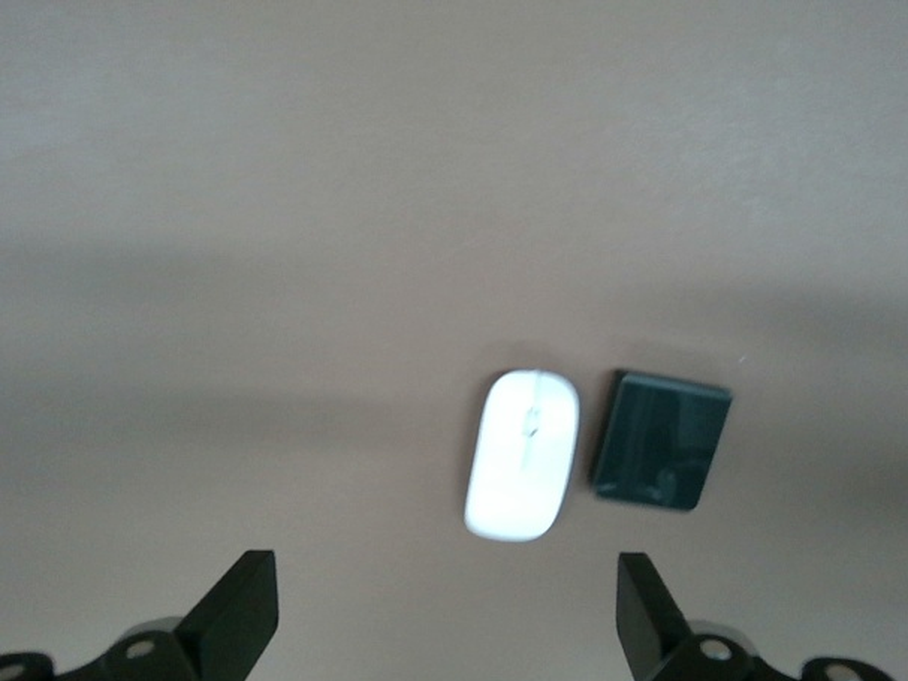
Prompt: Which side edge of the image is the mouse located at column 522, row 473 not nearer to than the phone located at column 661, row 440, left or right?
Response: right

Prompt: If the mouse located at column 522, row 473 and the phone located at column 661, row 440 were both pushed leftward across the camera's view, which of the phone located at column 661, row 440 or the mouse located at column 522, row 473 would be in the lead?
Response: the mouse

